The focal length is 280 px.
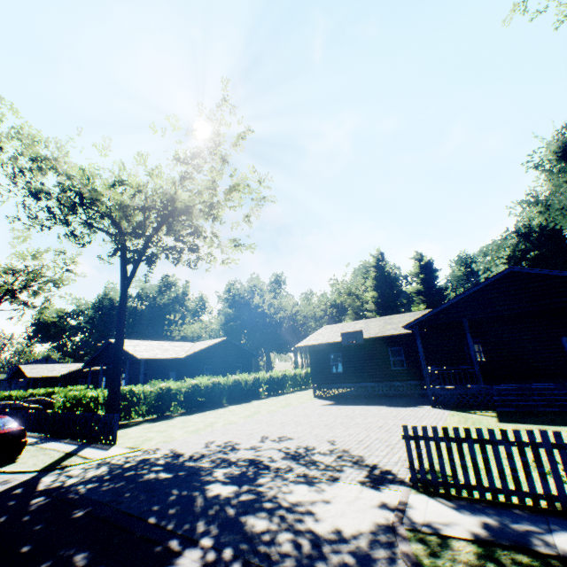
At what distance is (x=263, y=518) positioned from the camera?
5.23 meters

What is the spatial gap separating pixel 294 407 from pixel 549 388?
540 inches

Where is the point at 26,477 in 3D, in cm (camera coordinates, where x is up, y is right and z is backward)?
(-603, -799, -880)

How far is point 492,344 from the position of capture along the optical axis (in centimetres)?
1850

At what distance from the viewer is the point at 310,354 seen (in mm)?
25656

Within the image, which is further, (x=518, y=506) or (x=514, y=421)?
(x=514, y=421)

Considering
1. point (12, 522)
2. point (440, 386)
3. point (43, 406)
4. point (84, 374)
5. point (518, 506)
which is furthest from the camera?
point (84, 374)

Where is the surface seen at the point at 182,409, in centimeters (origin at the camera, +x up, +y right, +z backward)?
(-1023, -822, -2297)

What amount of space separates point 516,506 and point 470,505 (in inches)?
27.7

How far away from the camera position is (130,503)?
6.31m

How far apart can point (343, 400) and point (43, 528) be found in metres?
18.6

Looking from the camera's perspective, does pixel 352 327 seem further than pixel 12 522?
Yes

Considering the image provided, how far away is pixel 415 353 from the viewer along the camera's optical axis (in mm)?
20875

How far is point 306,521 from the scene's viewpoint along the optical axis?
502 centimetres

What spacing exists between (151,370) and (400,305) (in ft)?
141

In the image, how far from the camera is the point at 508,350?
18.0 meters

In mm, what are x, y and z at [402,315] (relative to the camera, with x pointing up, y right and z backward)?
(-2951, 10876, -25875)

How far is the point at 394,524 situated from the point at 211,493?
4012mm

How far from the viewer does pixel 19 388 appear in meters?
75.9

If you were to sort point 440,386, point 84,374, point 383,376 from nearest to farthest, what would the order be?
point 440,386
point 383,376
point 84,374

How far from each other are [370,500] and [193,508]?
11.8 feet

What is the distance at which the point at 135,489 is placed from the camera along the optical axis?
278 inches

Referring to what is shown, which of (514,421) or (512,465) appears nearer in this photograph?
(512,465)
